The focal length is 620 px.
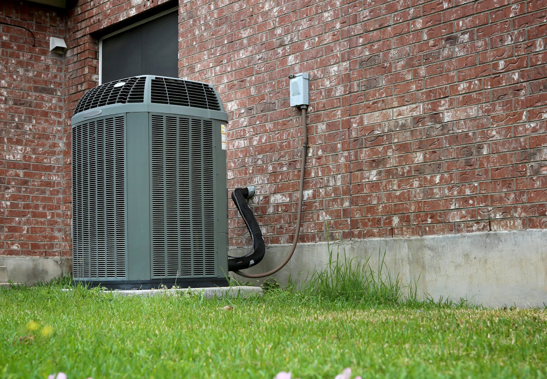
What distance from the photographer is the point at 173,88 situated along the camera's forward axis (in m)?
4.87

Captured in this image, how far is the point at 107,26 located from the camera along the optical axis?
7945 mm

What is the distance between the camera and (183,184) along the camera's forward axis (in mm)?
4754

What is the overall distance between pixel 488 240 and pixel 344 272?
3.84ft

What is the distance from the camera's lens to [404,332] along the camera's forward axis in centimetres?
278

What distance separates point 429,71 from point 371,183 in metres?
0.98

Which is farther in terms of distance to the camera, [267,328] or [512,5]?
[512,5]

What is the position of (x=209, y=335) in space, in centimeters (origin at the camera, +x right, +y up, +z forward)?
(-29, -67, 281)

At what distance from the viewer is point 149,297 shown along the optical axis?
169 inches

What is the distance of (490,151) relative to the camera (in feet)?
13.9

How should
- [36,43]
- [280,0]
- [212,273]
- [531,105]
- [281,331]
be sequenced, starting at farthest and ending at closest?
[36,43] > [280,0] > [212,273] > [531,105] > [281,331]

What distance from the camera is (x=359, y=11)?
17.0ft

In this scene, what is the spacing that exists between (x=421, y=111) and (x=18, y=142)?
5.57 metres

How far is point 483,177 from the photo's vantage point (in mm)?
4262

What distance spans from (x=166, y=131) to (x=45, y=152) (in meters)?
4.15

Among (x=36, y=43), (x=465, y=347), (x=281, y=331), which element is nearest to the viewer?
(x=465, y=347)

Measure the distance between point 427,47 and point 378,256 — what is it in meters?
1.63

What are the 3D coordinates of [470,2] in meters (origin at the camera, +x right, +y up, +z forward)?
(1.42, 1.35, 4.45)

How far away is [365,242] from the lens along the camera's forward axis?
16.1ft

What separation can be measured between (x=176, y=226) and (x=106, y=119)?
38.9 inches

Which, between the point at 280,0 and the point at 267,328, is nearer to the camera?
the point at 267,328

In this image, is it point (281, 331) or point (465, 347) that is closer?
point (465, 347)

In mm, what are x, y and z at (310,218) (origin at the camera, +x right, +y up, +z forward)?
(323, -254, 5391)
